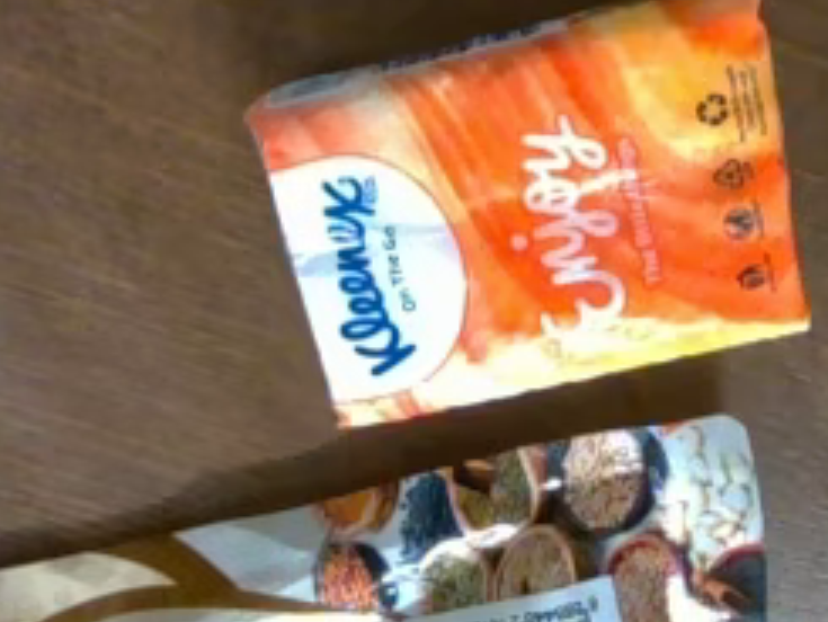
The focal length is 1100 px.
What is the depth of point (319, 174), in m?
0.158
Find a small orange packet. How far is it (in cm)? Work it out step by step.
Position in the image: (528, 180)
Edges: (292, 260), (780, 153)
Size in pixels = √((780 − 292)² + (260 − 153)²) = 500 px
Real size ≈ 7.3 cm
Depth = focal length × real size ÷ size in pixels = 1100 × 7.3 ÷ 500 = 16.1 cm
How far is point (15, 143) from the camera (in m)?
0.187
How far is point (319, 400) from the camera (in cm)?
19.8
